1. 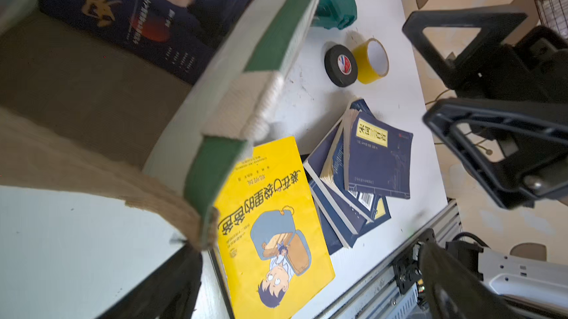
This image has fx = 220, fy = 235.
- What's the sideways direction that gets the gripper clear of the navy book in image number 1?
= left
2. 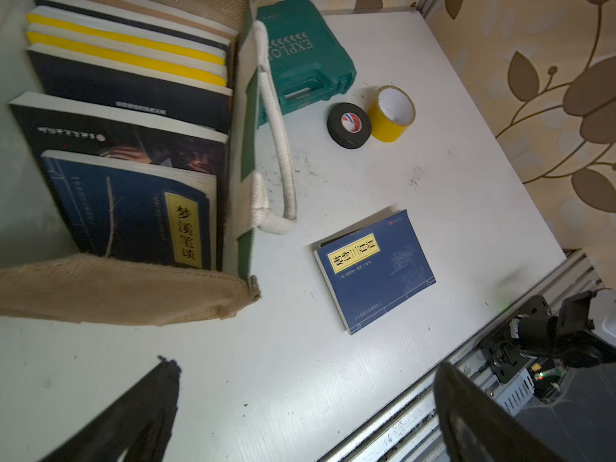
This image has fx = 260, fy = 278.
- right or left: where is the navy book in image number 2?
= left
